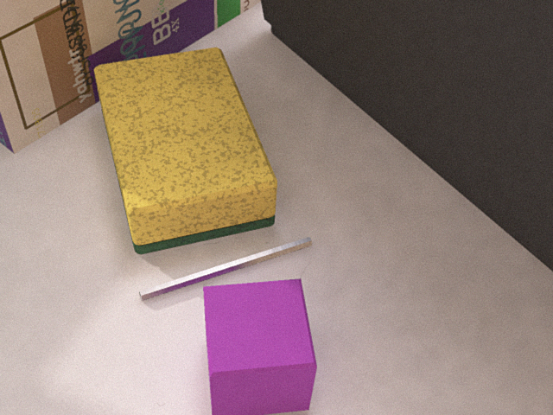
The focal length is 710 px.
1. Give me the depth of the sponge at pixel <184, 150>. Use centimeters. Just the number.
32.0
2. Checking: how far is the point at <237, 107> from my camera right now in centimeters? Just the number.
34.0
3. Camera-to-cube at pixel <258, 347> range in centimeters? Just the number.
24.9
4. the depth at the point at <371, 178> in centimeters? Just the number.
35.6
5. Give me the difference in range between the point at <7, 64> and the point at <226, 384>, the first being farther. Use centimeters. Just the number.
7.4
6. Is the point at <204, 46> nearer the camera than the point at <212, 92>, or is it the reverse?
point at <212, 92>
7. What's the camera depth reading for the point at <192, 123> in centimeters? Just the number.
33.2
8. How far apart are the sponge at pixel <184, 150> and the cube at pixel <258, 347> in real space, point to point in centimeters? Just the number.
10.9
